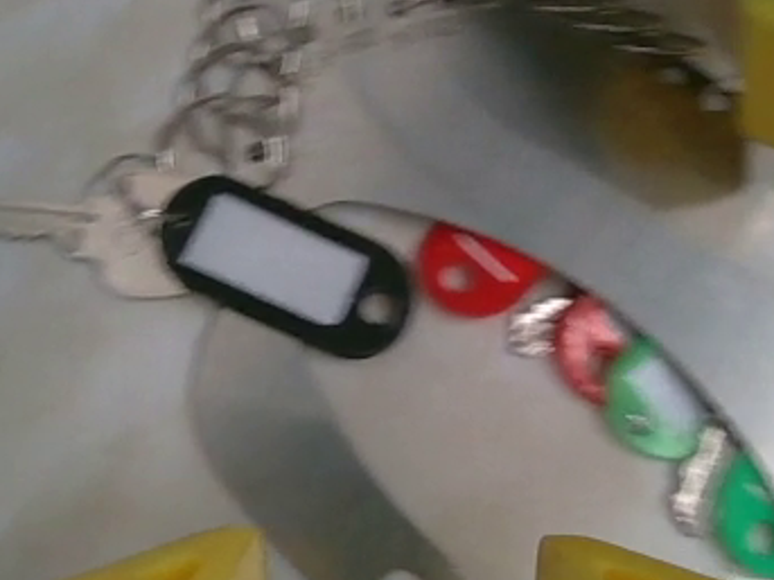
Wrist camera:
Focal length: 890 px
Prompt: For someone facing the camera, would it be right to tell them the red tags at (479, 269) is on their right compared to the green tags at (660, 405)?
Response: yes

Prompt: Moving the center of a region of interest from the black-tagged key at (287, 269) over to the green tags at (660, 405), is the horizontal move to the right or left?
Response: right

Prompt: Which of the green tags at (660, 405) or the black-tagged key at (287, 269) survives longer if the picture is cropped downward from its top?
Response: the green tags

